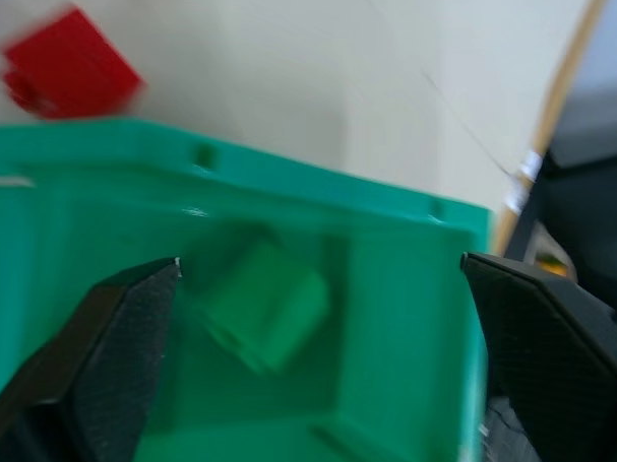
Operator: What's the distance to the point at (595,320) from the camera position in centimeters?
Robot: 6.6
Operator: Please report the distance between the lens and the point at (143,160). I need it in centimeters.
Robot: 9.1
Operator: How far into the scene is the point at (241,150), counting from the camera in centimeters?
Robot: 10.4
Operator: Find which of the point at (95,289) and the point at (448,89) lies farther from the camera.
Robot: point at (448,89)
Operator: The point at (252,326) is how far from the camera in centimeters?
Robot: 17.1
